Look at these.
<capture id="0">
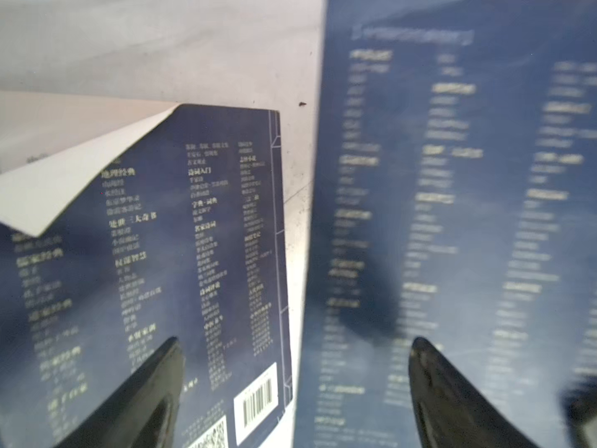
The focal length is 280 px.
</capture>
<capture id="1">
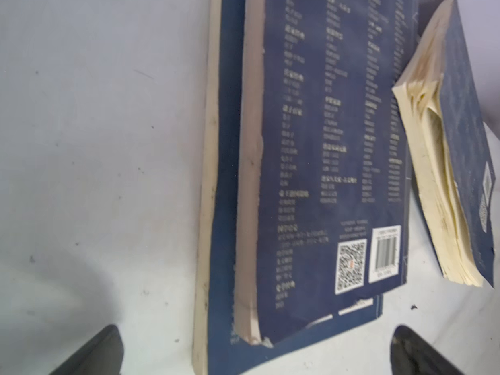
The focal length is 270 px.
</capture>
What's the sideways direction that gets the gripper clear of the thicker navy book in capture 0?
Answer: left
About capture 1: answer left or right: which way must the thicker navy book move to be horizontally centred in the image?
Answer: left
